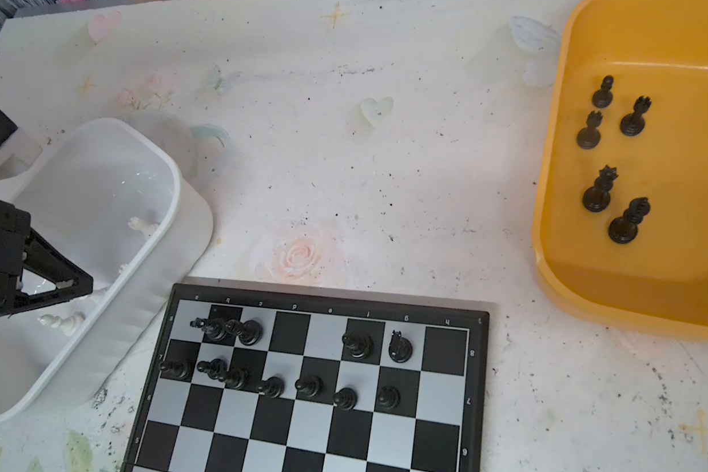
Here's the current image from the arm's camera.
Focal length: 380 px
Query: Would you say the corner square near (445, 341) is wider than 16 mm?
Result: Yep
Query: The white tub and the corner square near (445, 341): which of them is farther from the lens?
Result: The white tub
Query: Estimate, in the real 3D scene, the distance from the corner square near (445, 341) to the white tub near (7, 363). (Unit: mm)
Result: 411 mm
